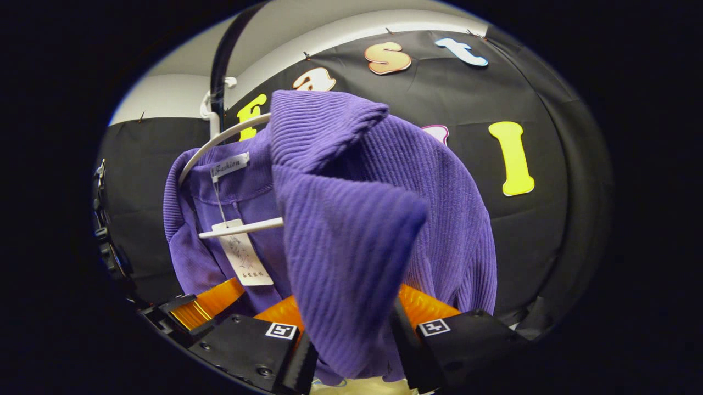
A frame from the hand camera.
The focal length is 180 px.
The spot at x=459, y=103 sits 434 millimetres from the camera.
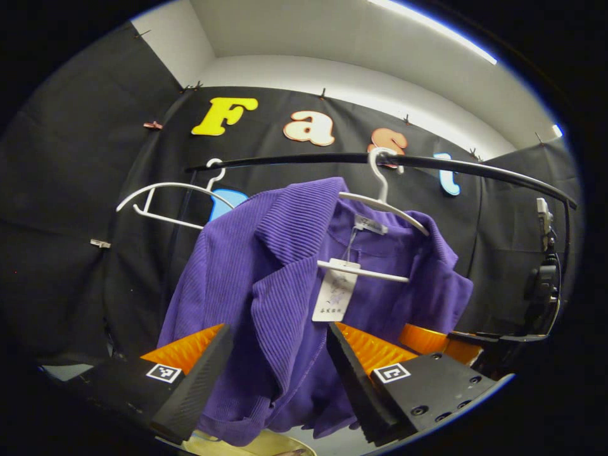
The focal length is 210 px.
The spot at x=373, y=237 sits 260 millimetres from the camera.
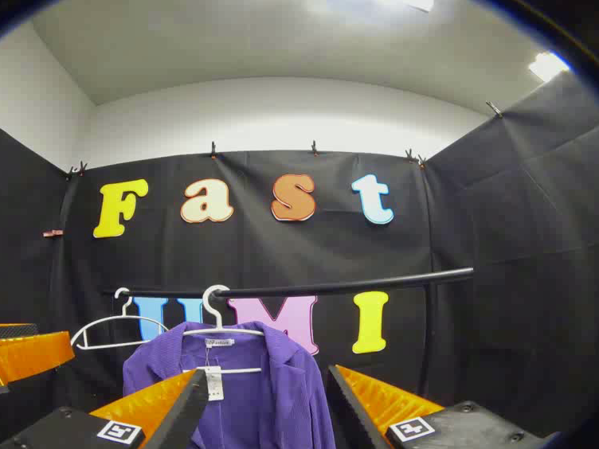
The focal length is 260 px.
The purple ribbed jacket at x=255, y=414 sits 362 millimetres from the camera.
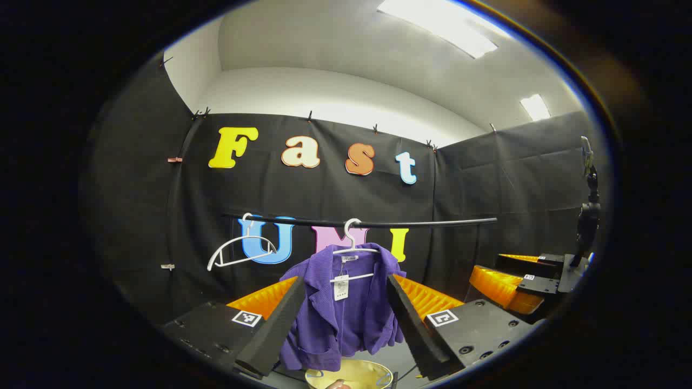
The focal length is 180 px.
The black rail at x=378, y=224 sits 432 millimetres from the camera.
